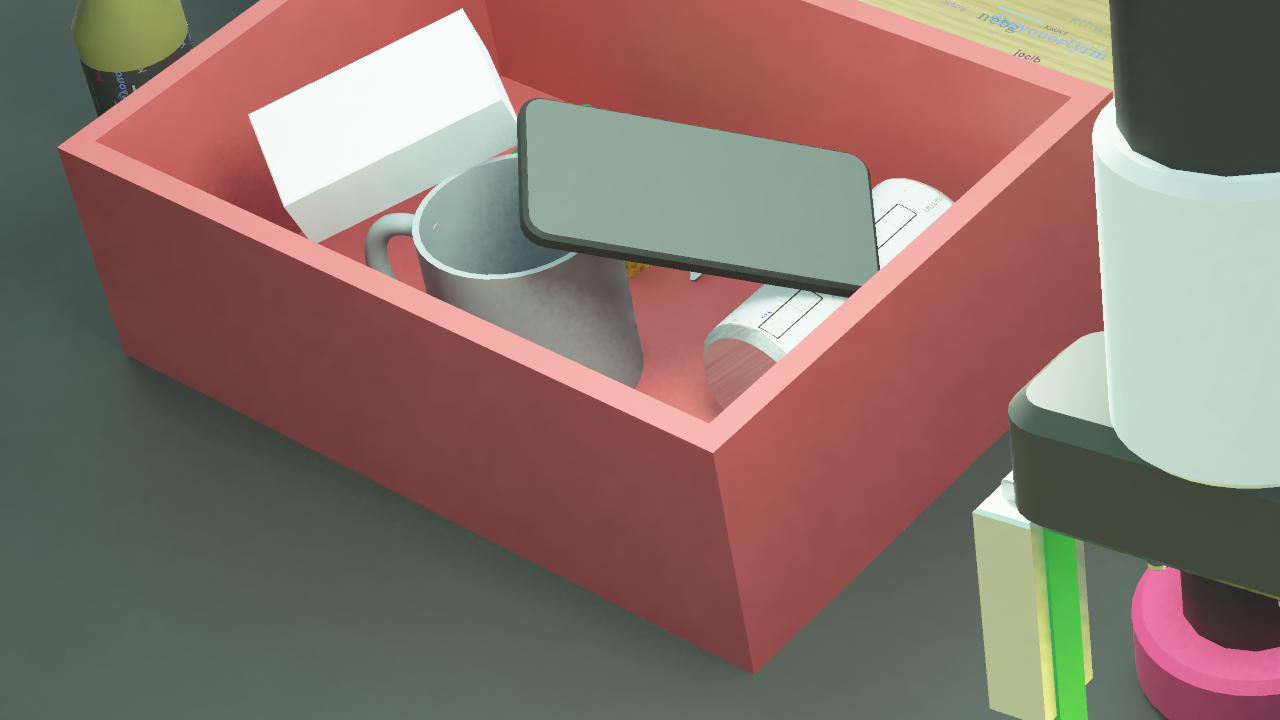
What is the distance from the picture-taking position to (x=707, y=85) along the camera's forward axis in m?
1.59

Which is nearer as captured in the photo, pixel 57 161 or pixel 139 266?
pixel 139 266

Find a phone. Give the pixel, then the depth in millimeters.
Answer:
(694, 198), 1429 millimeters

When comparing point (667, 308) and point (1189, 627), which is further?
point (667, 308)

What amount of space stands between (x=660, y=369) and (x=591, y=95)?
0.20m

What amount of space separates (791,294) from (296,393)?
22.4 cm

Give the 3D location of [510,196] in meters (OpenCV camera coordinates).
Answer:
(-0.057, -0.072, 1.511)

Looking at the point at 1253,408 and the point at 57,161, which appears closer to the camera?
the point at 1253,408

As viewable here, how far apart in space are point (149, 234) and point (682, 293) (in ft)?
0.79

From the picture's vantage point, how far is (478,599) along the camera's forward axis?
1426 mm

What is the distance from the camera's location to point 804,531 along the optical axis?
1.36 metres

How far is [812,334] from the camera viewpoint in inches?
52.58

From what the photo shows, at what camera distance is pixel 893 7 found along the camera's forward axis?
2.89 meters

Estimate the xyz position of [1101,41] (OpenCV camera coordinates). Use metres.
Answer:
(0.377, -0.260, 2.805)

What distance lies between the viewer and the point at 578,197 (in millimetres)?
1409

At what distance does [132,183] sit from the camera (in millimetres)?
1482

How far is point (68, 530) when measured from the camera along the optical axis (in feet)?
4.92

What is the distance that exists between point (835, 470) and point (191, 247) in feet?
1.01
